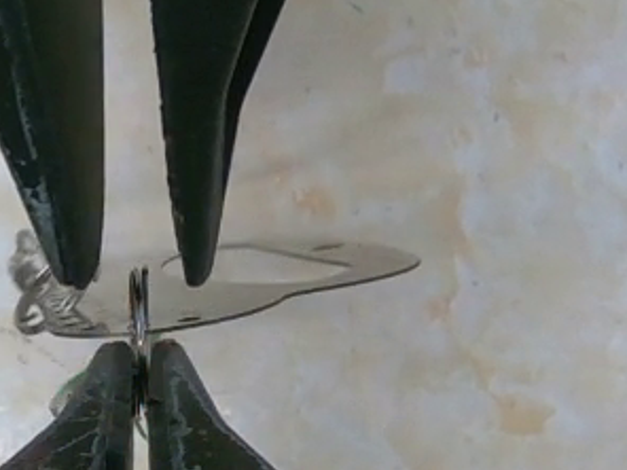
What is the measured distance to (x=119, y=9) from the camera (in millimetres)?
325

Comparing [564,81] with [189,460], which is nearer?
[189,460]

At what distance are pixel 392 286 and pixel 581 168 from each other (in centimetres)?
8.1

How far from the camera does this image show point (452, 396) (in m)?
0.356

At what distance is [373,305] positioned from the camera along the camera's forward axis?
349 millimetres

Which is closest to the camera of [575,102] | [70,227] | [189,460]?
[189,460]

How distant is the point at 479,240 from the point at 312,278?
0.207 ft

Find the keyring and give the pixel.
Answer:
(140, 295)

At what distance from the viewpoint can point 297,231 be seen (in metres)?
0.342

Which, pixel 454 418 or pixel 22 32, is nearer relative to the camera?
pixel 22 32

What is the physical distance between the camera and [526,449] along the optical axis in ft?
1.188

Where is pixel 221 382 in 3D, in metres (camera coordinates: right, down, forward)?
(-0.035, 0.055, 0.344)

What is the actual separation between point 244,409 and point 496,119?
5.58 inches

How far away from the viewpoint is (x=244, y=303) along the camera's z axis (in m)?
0.342

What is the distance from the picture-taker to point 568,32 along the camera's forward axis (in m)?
0.349

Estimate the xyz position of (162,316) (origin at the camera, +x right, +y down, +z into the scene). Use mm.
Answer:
(-57, 31, 339)

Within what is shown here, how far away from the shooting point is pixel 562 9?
0.348 metres

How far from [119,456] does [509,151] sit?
0.903ft
